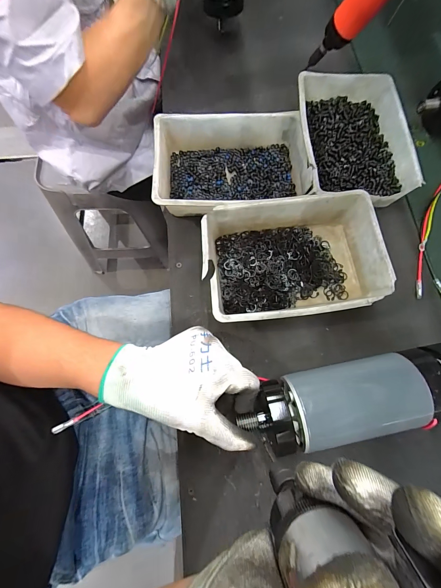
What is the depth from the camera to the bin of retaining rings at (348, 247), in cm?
33.3
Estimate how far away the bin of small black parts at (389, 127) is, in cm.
39.2
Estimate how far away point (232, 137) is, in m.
0.347
